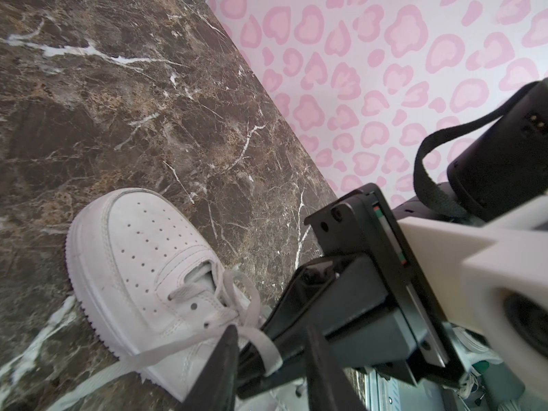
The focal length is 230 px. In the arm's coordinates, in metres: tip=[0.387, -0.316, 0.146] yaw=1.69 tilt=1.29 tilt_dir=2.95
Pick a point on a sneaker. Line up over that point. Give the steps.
Sneaker: pixel (159, 296)
Going straight down, the gripper lands at: (268, 338)
Offset right in the picture ~ -0.019 m
Offset up in the picture ~ 0.029 m
Picture right, in the arm's axes = (cos(yaw), sin(yaw)) = (cos(1.69), sin(1.69)) = (-0.119, 0.993)
Picture up, in the arm's axes = (-sin(yaw), cos(yaw)) = (-0.993, -0.119)
Move = offset right * picture right + offset up * picture up = -0.019 * (-0.119, 0.993) + 0.029 * (-0.993, -0.119) = (-0.027, -0.022) m
New position = tip + move = (0.387, -0.316) + (-0.027, -0.022) = (0.360, -0.338) m
Length of the move = sqrt((-0.027)**2 + (-0.022)**2) = 0.035 m
Lined up to begin with (within 0.02 m)? 0.035 >= 0.02, so no
